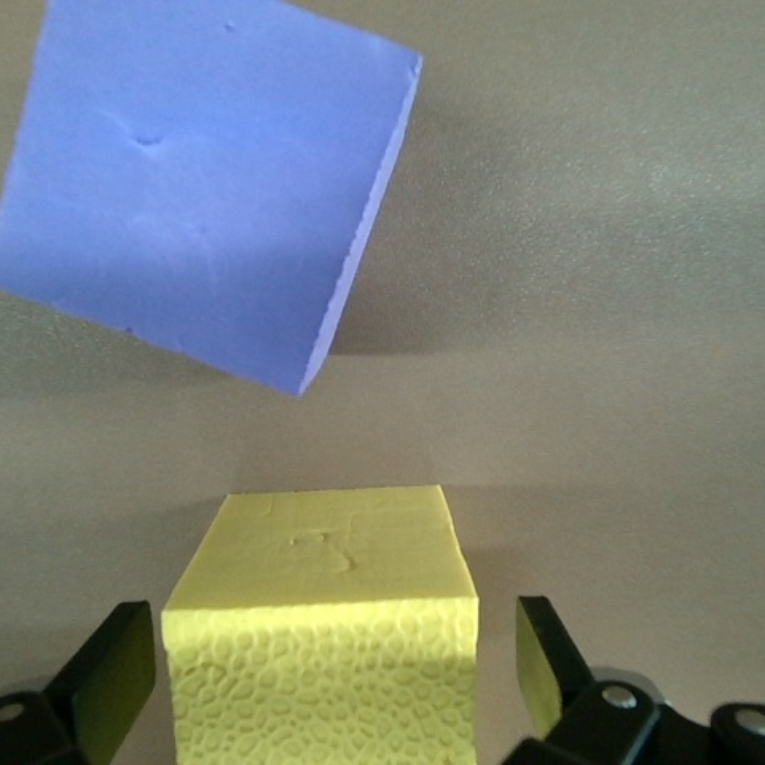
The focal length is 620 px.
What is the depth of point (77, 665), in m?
0.12
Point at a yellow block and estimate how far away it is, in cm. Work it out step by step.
Position in the image: (321, 614)
Edges: (163, 625), (477, 625)
Apparent size = 477 - 163 = 314 px
Real size: about 5.9 cm
Depth = focal length * real size / apparent size = 620 * 5.9 / 314 = 11.6 cm
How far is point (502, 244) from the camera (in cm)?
16.3
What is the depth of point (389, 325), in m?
0.17
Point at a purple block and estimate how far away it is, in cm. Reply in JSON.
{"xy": [207, 144], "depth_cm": 10.0}
